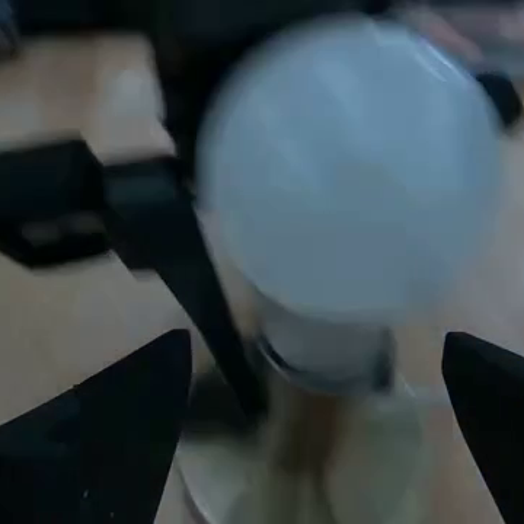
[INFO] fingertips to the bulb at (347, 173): 0.044 m
